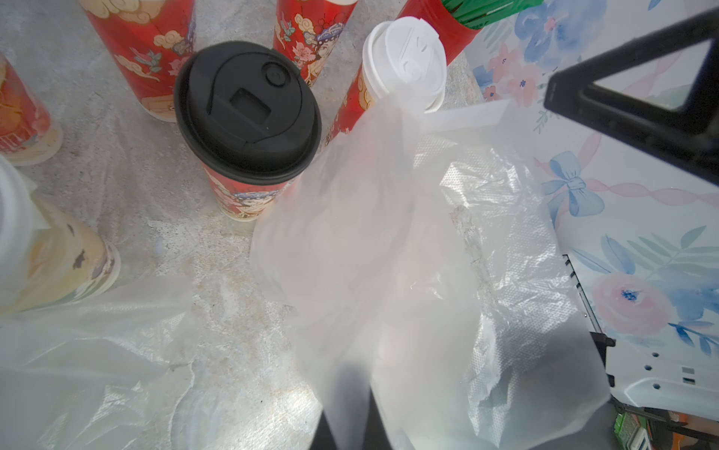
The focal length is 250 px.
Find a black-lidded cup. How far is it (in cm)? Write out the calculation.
Location: (245, 104)
Edges: (194, 152), (311, 91)
Size in the image = √((311 − 194)² + (152 − 91)²) = 132 px
Actual size ≈ 8.0 cm
Depth = focal length × actual size ÷ size in the image = 250 × 8.0 ÷ 132 = 15.2 cm
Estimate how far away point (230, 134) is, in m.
0.138
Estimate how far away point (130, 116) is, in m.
0.272
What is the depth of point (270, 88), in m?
0.155
